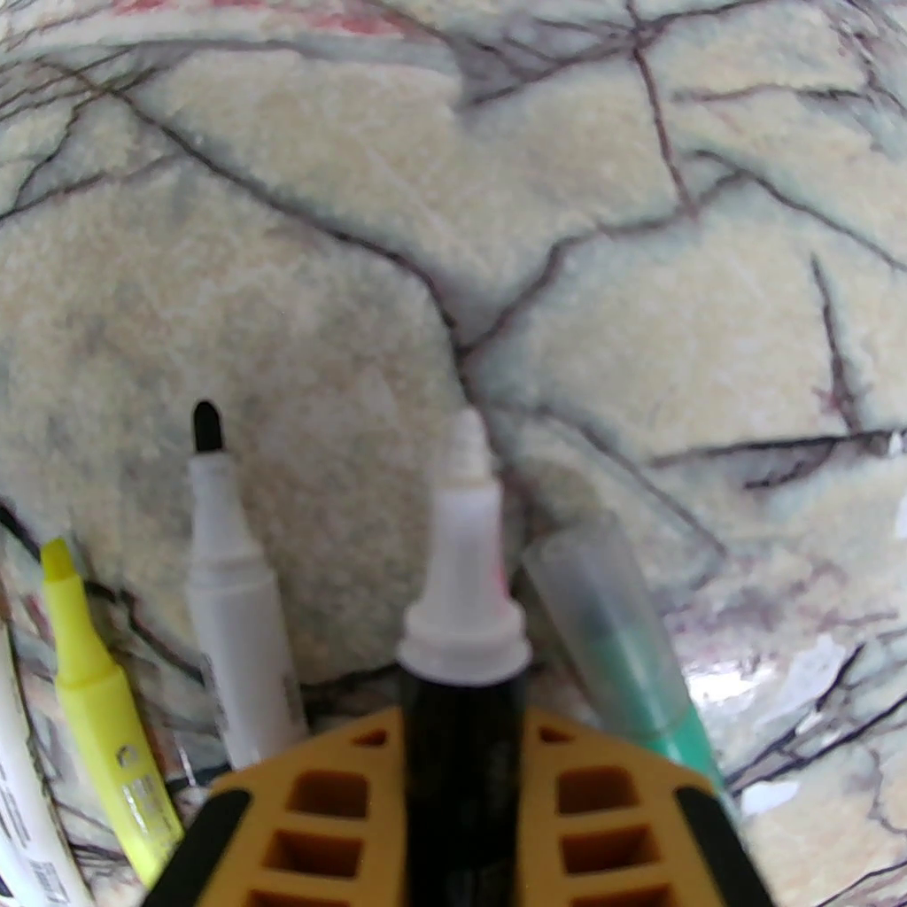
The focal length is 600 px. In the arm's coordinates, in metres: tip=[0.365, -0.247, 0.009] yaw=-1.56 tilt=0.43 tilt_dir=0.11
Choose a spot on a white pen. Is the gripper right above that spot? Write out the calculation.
White pen: pixel (230, 590)
Going straight down, the gripper lands at: (431, 708)
Error right in the picture ≈ -0.029 m
Error up in the picture ≈ 0.023 m
Picture right, in the arm's axes = (cos(yaw), sin(yaw)) = (cos(-1.56), sin(-1.56)) = (0.011, -1.000)
Picture up, in the arm's axes = (-sin(yaw), cos(yaw)) = (1.000, 0.011)
Move = error right × picture right + error up × picture up = -0.029 × (0.011, -1.000) + 0.023 × (1.000, 0.011) = (0.023, 0.029) m
Target = tip + move = (0.365, -0.247) + (0.023, 0.029) = (0.388, -0.218) m
Distance to move = √(0.023² + 0.029²) = 0.037 m
Lined up (within 0.02 m)? 0.037 ≥ 0.02, so no
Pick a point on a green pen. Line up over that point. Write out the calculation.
Green pen: pixel (585, 571)
Going straight down, the gripper lands at: (431, 708)
Error right in the picture ≈ 0.022 m
Error up in the picture ≈ 0.027 m
Picture right, in the arm's axes = (cos(yaw), sin(yaw)) = (cos(-1.56), sin(-1.56)) = (0.011, -1.000)
Picture up, in the arm's axes = (-sin(yaw), cos(yaw)) = (1.000, 0.011)
Move = error right × picture right + error up × picture up = 0.022 × (0.011, -1.000) + 0.027 × (1.000, 0.011) = (0.027, -0.022) m
Target = tip + move = (0.365, -0.247) + (0.027, -0.022) = (0.392, -0.269) m
Distance to move = √(0.027² + (-0.022)²) = 0.035 m
Lined up to begin with (within 0.02 m)? 0.035 ≥ 0.02, so no
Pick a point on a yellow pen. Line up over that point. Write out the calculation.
Yellow pen: pixel (92, 687)
Going straight down, the gripper lands at: (431, 708)
Error right in the picture ≈ -0.060 m
Error up in the picture ≈ 0.001 m
Picture right, in the arm's axes = (cos(yaw), sin(yaw)) = (cos(-1.56), sin(-1.56)) = (0.011, -1.000)
Picture up, in the arm's axes = (-sin(yaw), cos(yaw)) = (1.000, 0.011)
Move = error right × picture right + error up × picture up = -0.060 × (0.011, -1.000) + 0.001 × (1.000, 0.011) = (0.000, 0.060) m
Target = tip + move = (0.365, -0.247) + (0.000, 0.060) = (0.365, -0.187) m
Distance to move = √(0.000² + 0.060²) = 0.060 m
Lined up to begin with (within 0.02 m)? 0.060 ≥ 0.02, so no
